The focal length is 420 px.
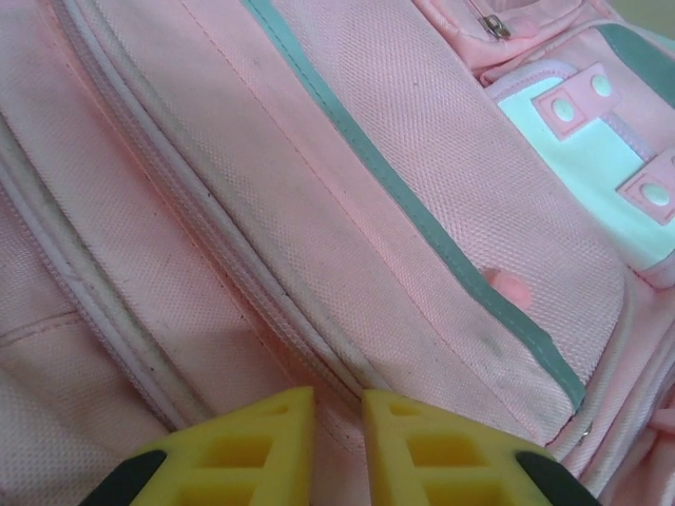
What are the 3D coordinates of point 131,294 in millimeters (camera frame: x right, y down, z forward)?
(-50, 10, 102)

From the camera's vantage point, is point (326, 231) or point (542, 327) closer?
point (326, 231)

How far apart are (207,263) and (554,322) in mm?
115

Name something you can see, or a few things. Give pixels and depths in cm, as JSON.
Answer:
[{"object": "grey reflective strip", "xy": [422, 211], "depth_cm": 13.6}]

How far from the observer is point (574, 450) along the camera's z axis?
0.127 metres

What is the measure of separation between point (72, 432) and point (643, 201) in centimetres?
23.5

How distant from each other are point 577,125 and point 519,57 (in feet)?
0.161

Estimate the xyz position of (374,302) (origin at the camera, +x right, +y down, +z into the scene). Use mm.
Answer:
(10, 12, 110)

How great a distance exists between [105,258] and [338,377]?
0.211 feet

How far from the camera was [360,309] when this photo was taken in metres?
0.106

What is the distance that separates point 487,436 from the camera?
0.226 feet

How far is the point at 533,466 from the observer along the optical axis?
0.198ft

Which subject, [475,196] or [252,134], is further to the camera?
[475,196]

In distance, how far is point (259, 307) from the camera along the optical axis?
0.103 metres

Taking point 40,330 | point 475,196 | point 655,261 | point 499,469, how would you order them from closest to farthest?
point 499,469 → point 40,330 → point 475,196 → point 655,261

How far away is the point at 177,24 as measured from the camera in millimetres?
124

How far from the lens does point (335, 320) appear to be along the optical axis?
10.0 cm

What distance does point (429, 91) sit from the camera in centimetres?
16.1
